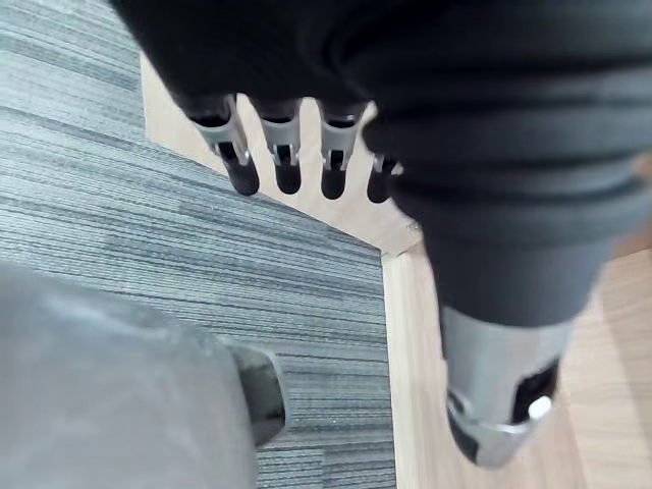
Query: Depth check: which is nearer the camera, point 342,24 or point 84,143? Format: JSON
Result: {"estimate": "point 342,24"}
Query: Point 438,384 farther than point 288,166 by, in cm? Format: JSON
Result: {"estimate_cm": 32}
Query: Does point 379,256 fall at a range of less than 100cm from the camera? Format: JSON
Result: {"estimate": true}
